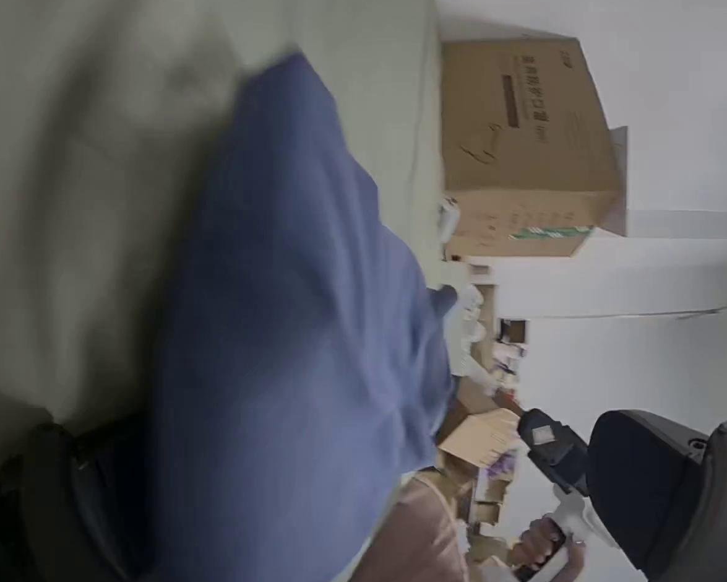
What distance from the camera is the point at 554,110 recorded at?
0.80 meters

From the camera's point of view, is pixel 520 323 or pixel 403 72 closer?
pixel 403 72

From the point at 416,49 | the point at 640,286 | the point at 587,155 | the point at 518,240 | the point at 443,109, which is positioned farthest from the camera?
the point at 640,286

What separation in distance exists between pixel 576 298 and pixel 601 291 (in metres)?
0.28

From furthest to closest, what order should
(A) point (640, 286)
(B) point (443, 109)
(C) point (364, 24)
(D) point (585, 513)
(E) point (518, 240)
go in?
(A) point (640, 286)
(E) point (518, 240)
(B) point (443, 109)
(D) point (585, 513)
(C) point (364, 24)

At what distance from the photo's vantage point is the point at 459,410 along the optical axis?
144.2cm

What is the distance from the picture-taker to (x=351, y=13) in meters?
0.19

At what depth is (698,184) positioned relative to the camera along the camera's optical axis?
1409mm

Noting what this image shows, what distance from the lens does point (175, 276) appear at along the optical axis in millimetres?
91

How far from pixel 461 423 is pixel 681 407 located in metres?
3.06

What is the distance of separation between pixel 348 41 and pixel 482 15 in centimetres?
101.8

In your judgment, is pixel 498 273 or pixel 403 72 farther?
pixel 498 273

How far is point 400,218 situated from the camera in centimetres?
36.2

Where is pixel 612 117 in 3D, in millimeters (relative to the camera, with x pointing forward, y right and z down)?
(1142, 1081, -733)

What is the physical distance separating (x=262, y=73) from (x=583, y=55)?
1.22 m

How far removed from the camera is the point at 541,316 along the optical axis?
9.912ft

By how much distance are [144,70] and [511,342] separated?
3.42m

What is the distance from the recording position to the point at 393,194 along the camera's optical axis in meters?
0.33

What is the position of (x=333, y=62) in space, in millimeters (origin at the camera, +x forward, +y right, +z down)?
(174, -20, -131)

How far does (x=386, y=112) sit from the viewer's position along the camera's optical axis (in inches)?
11.43

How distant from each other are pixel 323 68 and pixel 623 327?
3782 millimetres

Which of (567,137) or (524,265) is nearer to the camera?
(567,137)

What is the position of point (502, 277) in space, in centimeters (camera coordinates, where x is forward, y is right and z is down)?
(313.7, 130.7, -11.4)
